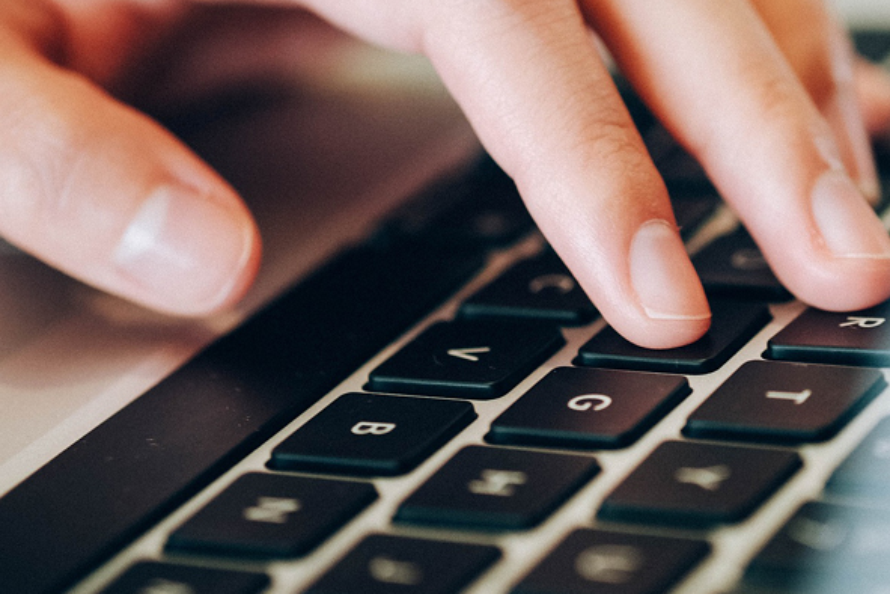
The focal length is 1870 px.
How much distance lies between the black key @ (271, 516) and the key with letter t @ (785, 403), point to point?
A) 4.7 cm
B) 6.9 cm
A

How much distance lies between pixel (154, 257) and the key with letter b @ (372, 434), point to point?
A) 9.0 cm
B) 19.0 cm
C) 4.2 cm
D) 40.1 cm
C

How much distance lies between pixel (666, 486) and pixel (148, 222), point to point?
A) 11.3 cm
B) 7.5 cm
B

